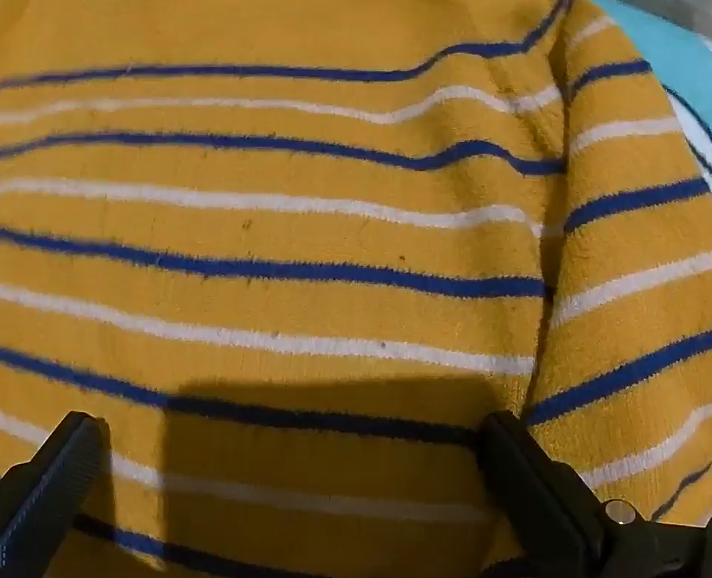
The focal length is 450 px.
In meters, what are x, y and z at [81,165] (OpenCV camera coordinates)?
(-0.094, -0.044, 0.132)

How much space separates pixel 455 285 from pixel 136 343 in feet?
0.288

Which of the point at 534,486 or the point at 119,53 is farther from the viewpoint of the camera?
the point at 119,53

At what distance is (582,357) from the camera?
0.307ft

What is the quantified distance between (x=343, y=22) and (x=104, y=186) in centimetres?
11.4

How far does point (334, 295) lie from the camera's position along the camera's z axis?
119 mm

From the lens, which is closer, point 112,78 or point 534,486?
point 534,486

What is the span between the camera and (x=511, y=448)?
3.59 inches

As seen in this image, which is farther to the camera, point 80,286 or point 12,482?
point 80,286

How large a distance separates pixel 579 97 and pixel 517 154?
0.028 meters

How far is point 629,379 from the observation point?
0.087m

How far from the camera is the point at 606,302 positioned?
9.3 centimetres

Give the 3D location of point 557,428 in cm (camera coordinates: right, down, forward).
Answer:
(4.6, 3.1, 9.2)

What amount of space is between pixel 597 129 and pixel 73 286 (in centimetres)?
15.7

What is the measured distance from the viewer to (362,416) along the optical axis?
0.108 meters

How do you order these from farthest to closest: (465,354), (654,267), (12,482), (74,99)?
(74,99), (465,354), (654,267), (12,482)

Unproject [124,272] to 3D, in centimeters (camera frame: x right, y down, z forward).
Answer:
(-6.7, -0.5, 11.9)

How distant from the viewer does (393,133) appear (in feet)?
0.459

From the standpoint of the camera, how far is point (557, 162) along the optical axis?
0.400ft

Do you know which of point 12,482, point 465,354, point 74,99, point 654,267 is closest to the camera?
point 12,482

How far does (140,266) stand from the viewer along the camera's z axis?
0.393 feet

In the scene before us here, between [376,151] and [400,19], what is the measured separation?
70 millimetres

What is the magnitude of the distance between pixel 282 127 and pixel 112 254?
6.8 centimetres
